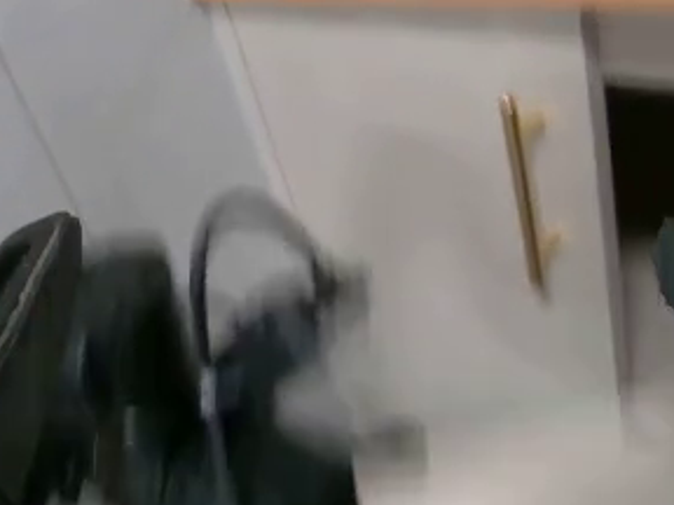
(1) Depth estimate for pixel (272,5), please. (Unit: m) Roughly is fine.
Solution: 0.66 metres
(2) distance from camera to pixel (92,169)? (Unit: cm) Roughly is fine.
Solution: 74 centimetres
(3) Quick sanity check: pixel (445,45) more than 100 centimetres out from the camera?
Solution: no
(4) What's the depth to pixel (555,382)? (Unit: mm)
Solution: 654 millimetres
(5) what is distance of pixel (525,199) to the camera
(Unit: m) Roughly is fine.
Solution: 0.52 metres
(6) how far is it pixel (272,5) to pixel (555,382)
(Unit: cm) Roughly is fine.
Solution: 40 centimetres
